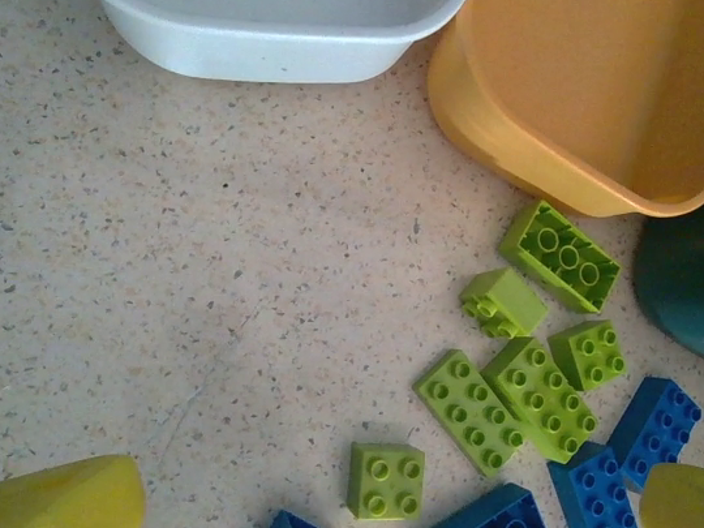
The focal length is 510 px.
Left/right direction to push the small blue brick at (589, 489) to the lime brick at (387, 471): left.
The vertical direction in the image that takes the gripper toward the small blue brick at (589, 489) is down.
